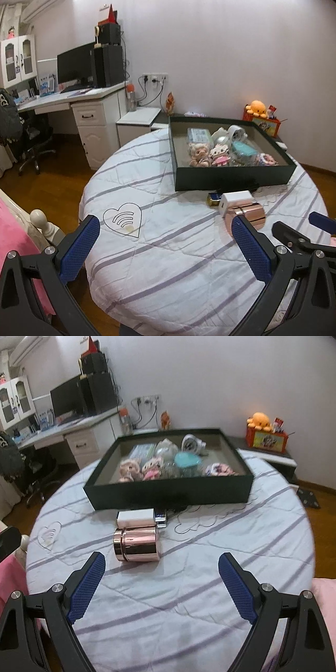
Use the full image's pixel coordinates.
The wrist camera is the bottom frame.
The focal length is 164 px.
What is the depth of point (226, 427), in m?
1.203
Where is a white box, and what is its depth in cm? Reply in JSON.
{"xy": [135, 516], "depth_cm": 21.5}
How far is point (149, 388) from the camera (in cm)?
112.7
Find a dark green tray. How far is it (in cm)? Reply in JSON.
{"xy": [169, 495], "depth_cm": 25.3}
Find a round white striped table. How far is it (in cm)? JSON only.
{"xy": [213, 568], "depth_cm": 18.3}
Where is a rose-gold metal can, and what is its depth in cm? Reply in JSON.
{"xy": [137, 544], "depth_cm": 18.2}
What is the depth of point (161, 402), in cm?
120.8
